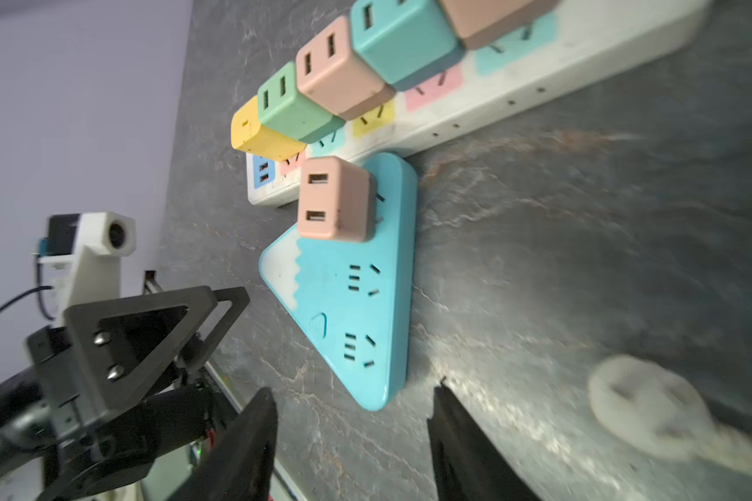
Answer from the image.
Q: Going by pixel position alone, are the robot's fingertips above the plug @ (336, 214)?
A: no
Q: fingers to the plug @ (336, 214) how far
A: 0.085 m
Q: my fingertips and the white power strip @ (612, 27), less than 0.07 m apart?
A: no
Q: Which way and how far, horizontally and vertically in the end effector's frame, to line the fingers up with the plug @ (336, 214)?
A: 0.008 m to the left, 0.032 m up
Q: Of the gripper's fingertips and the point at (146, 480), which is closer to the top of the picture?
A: the gripper's fingertips
